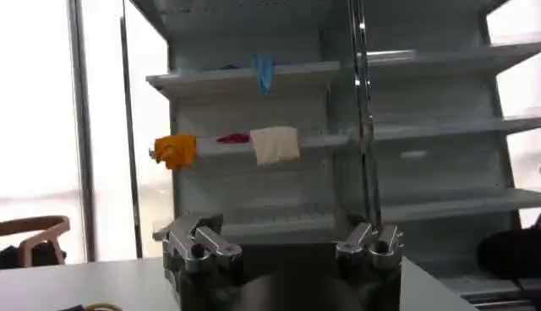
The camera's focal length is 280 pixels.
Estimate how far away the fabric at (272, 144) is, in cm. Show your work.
Actual span ≈ 19.5 cm
Edges: (254, 148), (298, 140)
Span in pixels = √((298 - 254)² + (148 - 140)²) = 45 px
Distance = focal length · actual span / span in pixels = 280 · 19.5 / 45 = 121.3 cm
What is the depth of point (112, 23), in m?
1.859
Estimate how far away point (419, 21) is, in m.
1.627
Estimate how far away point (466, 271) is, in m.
1.403
